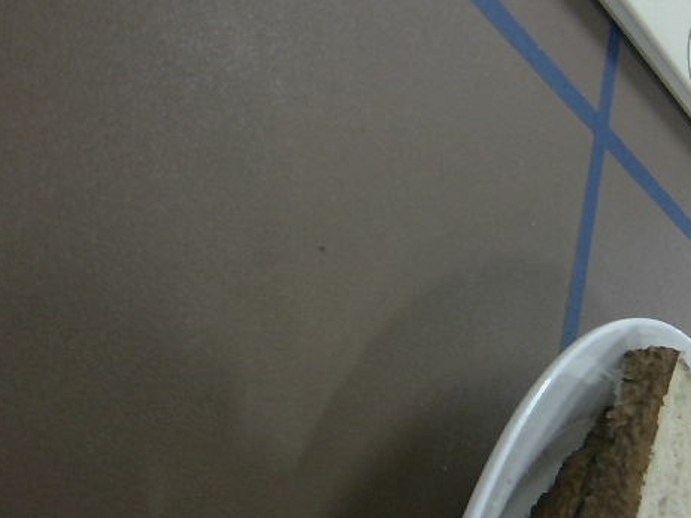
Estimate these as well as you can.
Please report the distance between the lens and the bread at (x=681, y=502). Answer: About 19.0 centimeters.
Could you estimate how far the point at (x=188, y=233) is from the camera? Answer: It's 14.7 centimeters away.
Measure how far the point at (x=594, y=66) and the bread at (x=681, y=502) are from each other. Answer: Somewhere around 16.6 centimeters.
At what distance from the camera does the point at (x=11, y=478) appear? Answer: Close to 12.3 centimeters.
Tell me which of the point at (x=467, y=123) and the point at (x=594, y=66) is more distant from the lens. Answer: Farther: the point at (x=594, y=66)
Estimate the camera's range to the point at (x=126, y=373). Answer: 13.7 centimeters or so.
